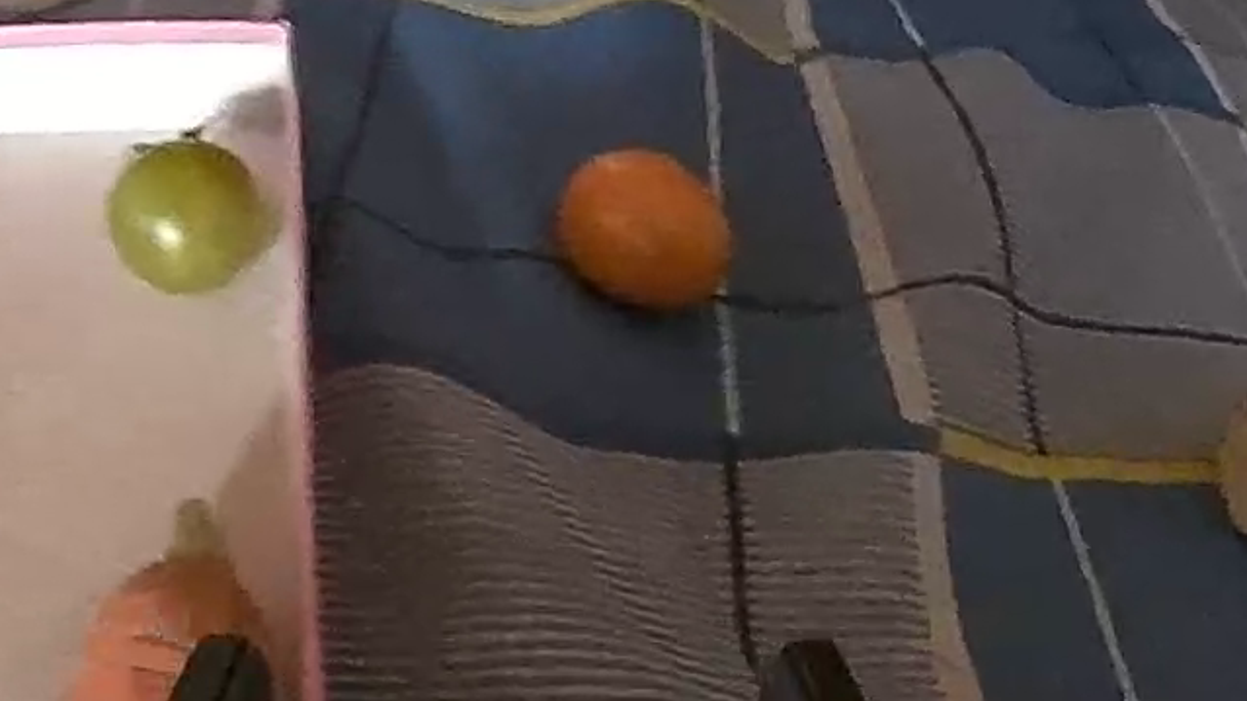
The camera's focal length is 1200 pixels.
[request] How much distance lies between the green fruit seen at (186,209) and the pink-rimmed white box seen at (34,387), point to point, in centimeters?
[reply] 4.8
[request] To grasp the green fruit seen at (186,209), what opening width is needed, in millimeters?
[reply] 32
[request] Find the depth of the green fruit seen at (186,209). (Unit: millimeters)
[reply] 238
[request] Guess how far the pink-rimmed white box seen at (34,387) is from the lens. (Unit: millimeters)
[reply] 230
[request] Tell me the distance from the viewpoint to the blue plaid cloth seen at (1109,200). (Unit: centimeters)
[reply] 32.1
